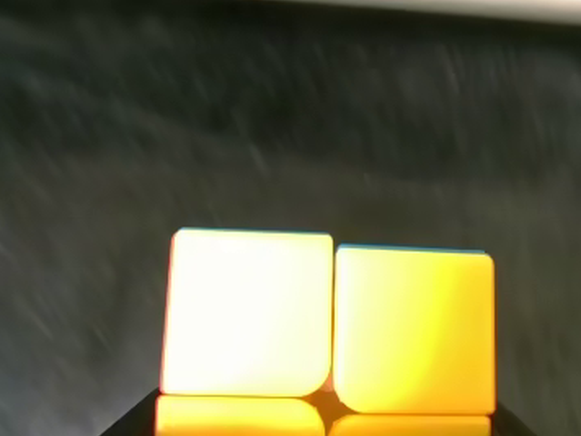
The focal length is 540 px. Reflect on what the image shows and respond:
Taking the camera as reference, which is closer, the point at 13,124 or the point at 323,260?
the point at 323,260

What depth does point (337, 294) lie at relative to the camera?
87 millimetres

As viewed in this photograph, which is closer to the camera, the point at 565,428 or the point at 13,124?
the point at 565,428

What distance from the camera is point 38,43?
25.0 centimetres

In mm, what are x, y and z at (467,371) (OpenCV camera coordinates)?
(29, 25, 85)

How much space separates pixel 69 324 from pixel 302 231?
0.325ft

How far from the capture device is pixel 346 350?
0.278ft

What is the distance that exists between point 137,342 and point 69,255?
0.05 meters

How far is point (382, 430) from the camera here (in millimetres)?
83

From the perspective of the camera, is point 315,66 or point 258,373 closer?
point 258,373

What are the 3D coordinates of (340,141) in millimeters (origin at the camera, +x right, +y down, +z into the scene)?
(22, -34, 236)

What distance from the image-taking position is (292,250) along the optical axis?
0.09 meters

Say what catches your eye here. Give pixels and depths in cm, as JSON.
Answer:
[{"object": "yellow puzzle cube", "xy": [328, 373], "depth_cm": 8.5}]

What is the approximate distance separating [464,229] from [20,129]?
0.20m

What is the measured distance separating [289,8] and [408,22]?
0.06m

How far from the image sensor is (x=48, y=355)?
0.688ft

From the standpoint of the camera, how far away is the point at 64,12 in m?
0.25

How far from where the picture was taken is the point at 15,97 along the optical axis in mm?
242
